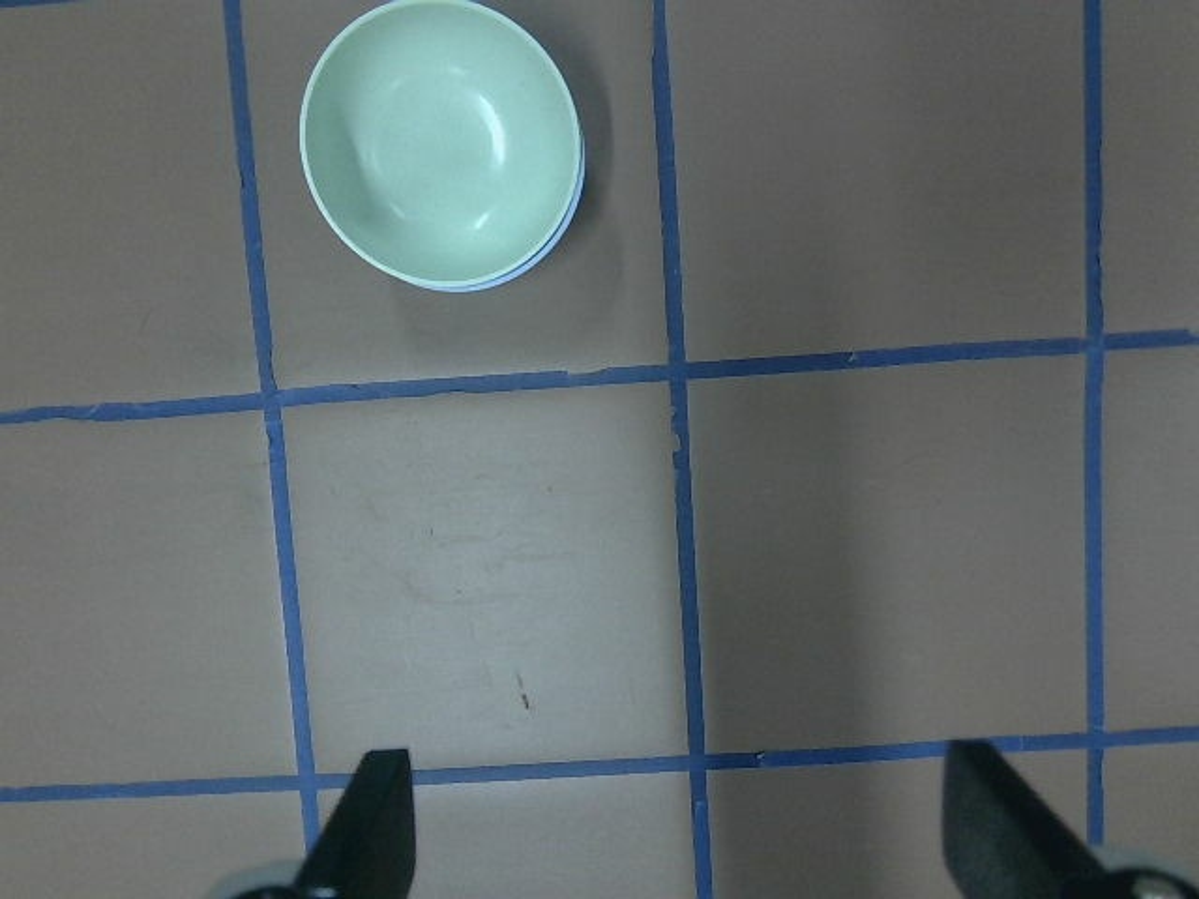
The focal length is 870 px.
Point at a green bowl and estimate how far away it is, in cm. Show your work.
Pixel: (439, 120)
Endpoints: (300, 145), (581, 145)
Size in pixels = 581 − 300 = 281 px
Physical size ≈ 14.1 cm
Distance = focal length × physical size ÷ size in pixels = 870 × 14.1 ÷ 281 = 43.7 cm
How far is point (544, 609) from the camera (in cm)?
52.6
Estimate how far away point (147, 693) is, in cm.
53.5
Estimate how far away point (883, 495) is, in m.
0.514
